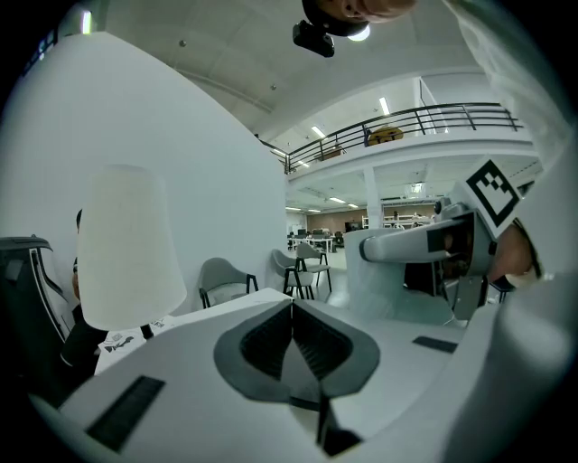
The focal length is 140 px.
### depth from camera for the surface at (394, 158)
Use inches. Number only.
86.9

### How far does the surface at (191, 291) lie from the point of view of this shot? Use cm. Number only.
101.8

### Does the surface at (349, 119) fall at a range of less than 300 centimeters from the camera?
no

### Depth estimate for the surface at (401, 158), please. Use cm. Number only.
211.0

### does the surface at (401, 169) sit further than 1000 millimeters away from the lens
yes

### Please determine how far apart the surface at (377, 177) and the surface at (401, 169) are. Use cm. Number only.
68.2

